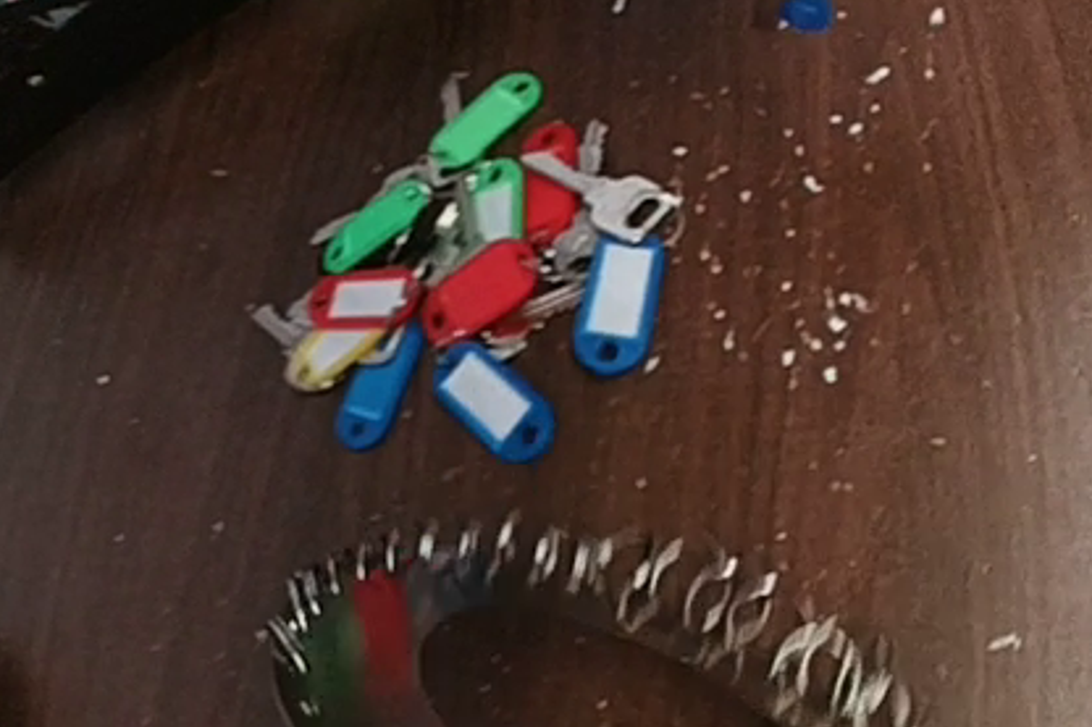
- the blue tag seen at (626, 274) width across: 2 cm
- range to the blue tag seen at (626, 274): 26 cm
